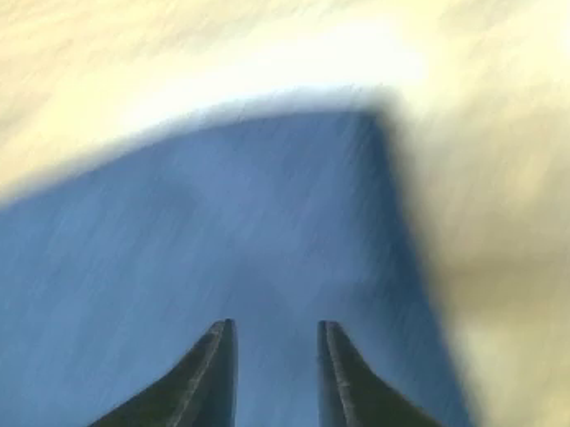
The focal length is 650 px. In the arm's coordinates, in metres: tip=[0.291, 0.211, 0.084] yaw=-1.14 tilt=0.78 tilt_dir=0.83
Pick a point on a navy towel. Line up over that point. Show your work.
Navy towel: at (18, 324)
Going straight down, the gripper lands at: (350, 284)
Offset right in the image ~ -0.136 m
Offset up in the image ~ -0.026 m
Image right, in the arm's axes = (cos(yaw), sin(yaw)) = (cos(-1.14), sin(-1.14)) = (0.418, -0.909)
Image up, in the arm's axes = (-sin(yaw), cos(yaw)) = (0.909, 0.418)
Move = offset right * image right + offset up * image up = -0.136 * (0.418, -0.909) + (-0.026) * (0.909, 0.418) = (-0.080, 0.113) m
New position = tip + move = (0.291, 0.211) + (-0.080, 0.113) = (0.211, 0.324) m
Length of the move = sqrt((-0.080)**2 + 0.113**2) = 0.138 m
Lined up to begin with (within 0.02 m)? 0.138 >= 0.02, so no
